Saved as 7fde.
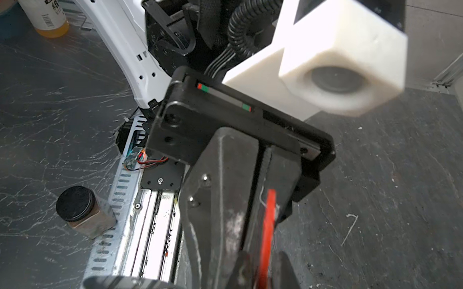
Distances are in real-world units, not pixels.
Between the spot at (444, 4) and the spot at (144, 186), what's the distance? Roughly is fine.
773mm
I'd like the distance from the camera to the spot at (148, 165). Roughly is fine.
532mm
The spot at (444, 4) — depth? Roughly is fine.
565mm
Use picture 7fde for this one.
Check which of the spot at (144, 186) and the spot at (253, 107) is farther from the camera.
the spot at (144, 186)
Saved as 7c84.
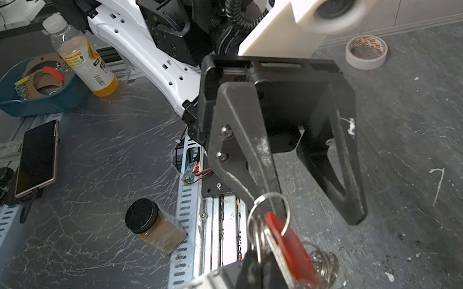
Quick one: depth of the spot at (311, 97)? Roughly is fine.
174mm
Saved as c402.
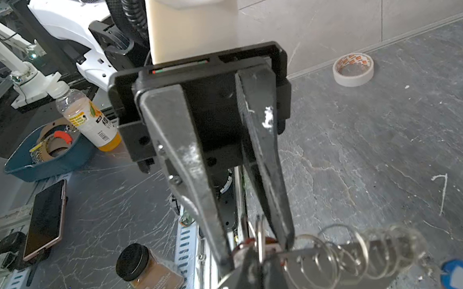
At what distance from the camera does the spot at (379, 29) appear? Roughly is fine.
669mm
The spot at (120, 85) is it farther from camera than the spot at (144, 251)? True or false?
false
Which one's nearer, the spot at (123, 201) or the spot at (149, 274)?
the spot at (149, 274)
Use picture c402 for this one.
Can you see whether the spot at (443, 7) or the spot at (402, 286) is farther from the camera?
the spot at (443, 7)
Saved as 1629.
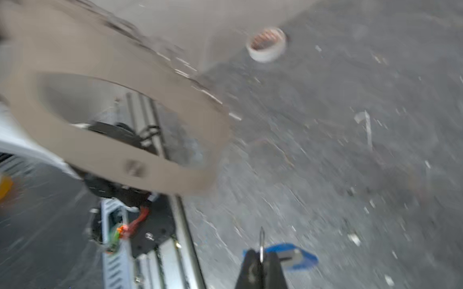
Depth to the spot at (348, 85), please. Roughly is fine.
466mm
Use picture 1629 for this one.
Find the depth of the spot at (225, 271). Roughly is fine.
381mm
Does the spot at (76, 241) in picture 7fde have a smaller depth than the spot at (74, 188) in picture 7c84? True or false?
true
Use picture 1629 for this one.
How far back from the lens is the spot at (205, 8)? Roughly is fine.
653mm
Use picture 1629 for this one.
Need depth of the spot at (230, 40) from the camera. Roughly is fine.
728mm
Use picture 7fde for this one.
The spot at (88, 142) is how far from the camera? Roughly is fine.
551mm
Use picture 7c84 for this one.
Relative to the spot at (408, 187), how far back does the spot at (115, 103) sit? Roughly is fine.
282mm
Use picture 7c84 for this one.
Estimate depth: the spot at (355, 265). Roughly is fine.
396mm
